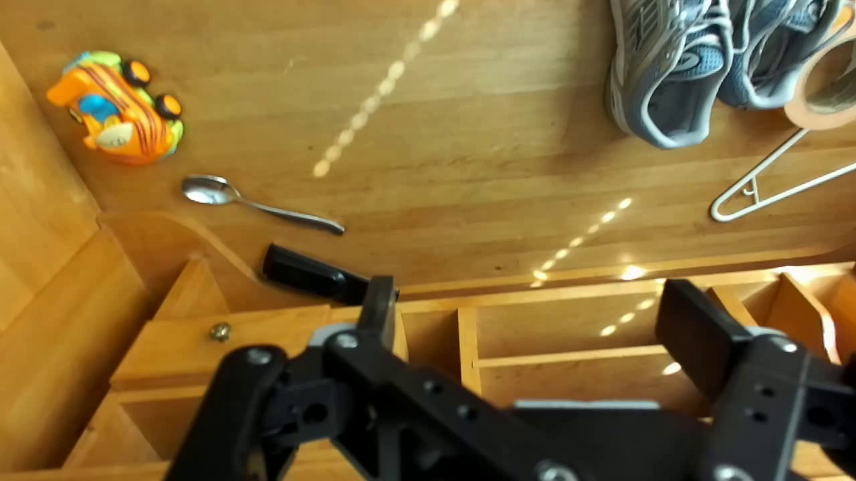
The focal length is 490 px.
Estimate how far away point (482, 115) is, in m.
0.577
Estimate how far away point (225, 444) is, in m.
0.083
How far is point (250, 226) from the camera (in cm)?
66.3
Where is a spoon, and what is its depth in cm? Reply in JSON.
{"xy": [267, 207], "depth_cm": 64.1}
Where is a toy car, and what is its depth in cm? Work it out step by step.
Pixel: (121, 110)
Opposite edges: (83, 142), (150, 82)
Apparent size = √((150 - 83)² + (142 - 82)²) = 90 px
Physical size ≈ 9.5 cm
Depth = focal length · physical size / apparent size = 490 · 9.5 / 90 = 51.7 cm
